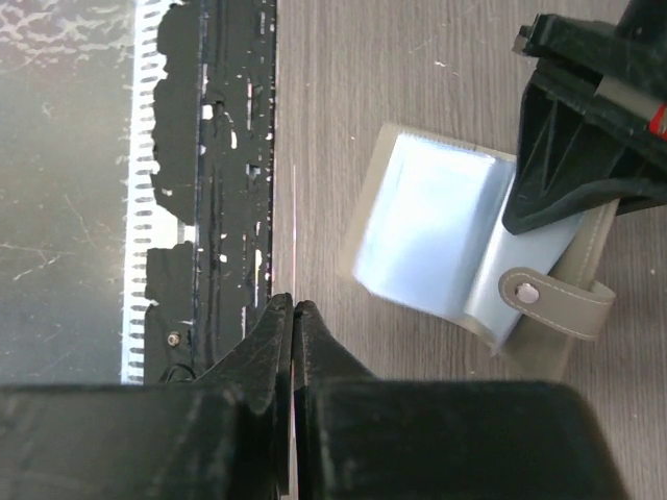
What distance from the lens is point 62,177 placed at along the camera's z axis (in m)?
0.38

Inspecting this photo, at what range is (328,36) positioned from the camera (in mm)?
319

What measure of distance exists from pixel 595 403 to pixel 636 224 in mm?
102

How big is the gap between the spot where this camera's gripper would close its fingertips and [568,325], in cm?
11.8

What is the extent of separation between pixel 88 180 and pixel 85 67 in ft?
0.33

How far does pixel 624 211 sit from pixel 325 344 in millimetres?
169

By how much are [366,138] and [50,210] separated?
282 millimetres

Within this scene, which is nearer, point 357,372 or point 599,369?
point 357,372

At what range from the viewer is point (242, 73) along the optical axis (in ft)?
1.10

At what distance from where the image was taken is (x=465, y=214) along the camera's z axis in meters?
0.27

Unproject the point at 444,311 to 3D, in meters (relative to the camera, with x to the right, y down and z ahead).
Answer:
(0.067, 0.038, 0.277)

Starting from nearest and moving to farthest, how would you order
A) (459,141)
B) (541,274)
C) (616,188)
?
(616,188) < (541,274) < (459,141)

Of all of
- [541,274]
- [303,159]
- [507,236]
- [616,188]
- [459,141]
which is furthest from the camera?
[303,159]

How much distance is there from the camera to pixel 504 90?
283mm

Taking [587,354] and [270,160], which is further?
[270,160]

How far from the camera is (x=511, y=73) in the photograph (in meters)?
0.28

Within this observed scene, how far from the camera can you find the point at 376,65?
1.008 feet

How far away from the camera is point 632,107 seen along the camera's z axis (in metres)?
0.15

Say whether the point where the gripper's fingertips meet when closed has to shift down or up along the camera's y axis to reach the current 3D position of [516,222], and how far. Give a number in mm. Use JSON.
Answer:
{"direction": "up", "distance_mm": 34}

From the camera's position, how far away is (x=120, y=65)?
1.202ft

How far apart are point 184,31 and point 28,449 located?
38.3cm

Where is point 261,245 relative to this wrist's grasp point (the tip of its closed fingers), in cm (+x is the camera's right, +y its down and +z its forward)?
(-3.9, -2.3, 17.4)

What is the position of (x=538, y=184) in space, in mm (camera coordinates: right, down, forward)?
(96, -30, 218)

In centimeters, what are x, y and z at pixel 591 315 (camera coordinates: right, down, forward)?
(10.3, 2.6, 18.6)

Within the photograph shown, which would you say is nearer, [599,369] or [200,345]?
[599,369]

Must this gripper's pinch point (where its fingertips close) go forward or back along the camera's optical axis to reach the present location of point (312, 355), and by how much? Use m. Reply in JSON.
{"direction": "back", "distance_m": 0.054}

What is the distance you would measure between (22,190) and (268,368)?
1.350 feet
